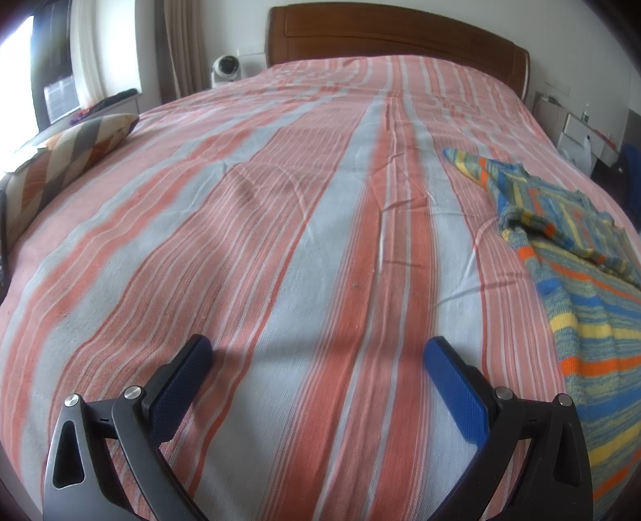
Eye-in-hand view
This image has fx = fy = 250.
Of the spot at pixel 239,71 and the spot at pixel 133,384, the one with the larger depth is the spot at pixel 239,71.
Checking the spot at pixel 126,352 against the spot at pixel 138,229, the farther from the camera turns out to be the spot at pixel 138,229.
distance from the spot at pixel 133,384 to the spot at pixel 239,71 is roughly 210.8 cm
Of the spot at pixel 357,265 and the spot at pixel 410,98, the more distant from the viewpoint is the spot at pixel 410,98.
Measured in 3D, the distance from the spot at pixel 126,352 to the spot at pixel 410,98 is 79.8 cm.
